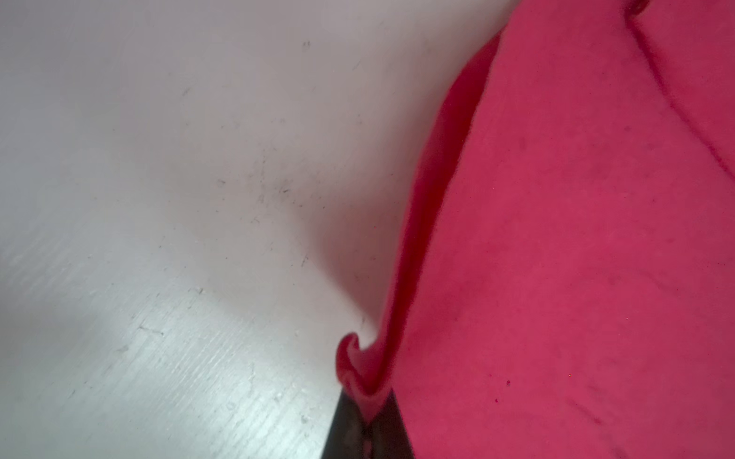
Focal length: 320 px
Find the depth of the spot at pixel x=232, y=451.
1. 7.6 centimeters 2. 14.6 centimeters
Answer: 2
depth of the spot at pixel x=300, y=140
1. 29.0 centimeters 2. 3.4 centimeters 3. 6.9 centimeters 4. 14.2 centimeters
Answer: 4
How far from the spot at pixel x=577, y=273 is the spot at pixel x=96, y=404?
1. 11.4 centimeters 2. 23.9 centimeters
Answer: 2
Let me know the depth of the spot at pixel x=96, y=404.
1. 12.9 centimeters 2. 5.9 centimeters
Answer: 1
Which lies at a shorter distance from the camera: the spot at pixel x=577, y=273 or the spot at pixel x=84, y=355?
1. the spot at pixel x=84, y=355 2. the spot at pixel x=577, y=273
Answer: 1
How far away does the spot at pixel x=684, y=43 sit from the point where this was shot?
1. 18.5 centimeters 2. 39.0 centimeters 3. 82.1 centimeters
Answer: 1
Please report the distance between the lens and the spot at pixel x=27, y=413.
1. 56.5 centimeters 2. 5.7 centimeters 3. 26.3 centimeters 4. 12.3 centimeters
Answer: 4
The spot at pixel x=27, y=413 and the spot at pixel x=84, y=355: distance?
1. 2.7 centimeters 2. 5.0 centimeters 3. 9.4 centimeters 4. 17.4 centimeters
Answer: 1
